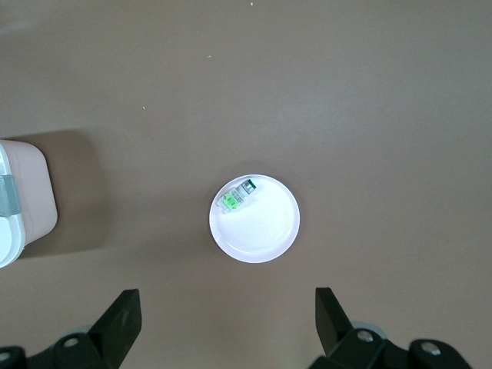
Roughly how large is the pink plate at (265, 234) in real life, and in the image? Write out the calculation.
Real size ≈ 18.6 cm
Opposite edges: (209, 219), (300, 219)
Apparent size = 300 − 209 = 91 px
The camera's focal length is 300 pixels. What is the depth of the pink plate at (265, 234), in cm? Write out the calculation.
Distance from the camera = focal length × real size / apparent size = 300 × 18.6 / 91 = 61.3 cm
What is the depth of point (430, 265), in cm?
62.8
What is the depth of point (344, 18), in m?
0.571
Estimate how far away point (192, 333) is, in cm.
66.1
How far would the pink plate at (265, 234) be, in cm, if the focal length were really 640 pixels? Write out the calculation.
Distance from the camera = focal length × real size / apparent size = 640 × 18.6 / 91 = 130.8 cm
